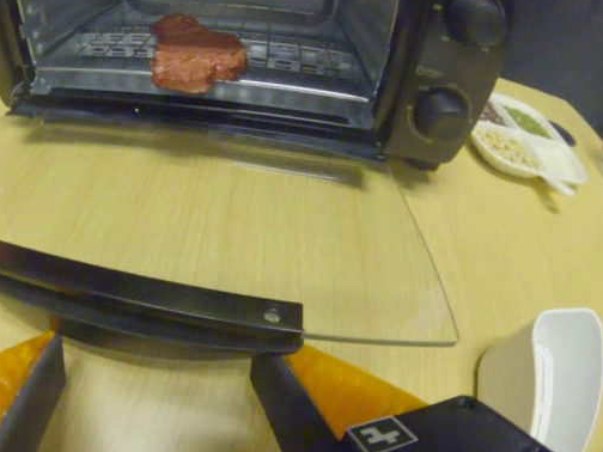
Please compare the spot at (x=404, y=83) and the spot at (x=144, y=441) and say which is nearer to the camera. The spot at (x=144, y=441).
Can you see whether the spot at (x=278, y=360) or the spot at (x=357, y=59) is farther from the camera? The spot at (x=357, y=59).
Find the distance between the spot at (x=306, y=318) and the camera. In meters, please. Roughly 0.188 metres.
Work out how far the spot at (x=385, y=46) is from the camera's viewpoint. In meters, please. Roughly 0.218 metres.
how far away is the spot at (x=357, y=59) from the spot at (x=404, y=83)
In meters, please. Roughly 0.087 metres.
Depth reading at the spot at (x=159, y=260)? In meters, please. Roughly 0.192 metres.
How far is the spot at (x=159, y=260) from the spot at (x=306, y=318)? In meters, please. Roughly 0.084 metres.
